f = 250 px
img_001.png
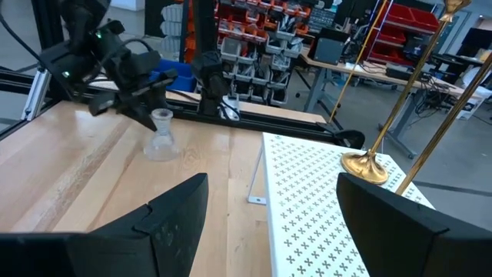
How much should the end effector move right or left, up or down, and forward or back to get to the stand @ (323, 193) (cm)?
8 centimeters right, 11 centimeters down, 16 centimeters forward
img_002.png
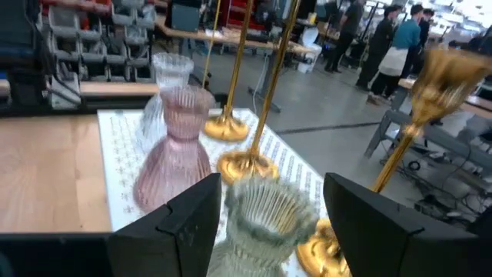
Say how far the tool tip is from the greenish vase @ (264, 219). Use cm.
Approximately 2 centimeters
